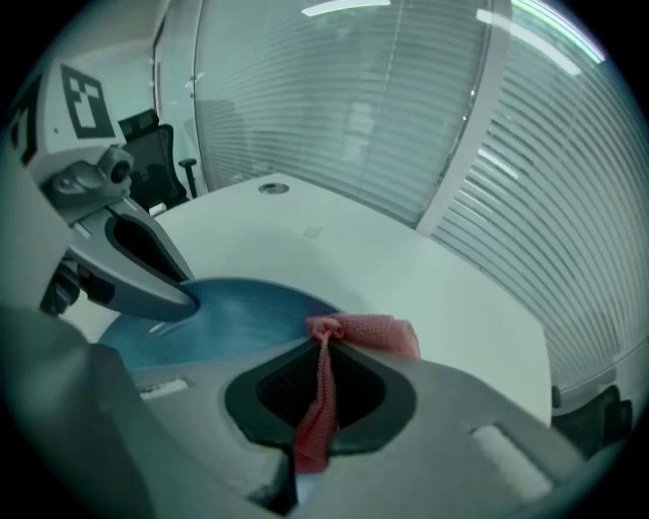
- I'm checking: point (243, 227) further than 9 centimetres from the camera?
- yep
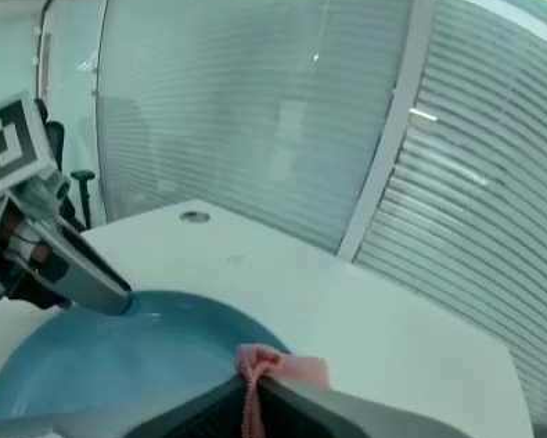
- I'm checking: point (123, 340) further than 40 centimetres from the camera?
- nope
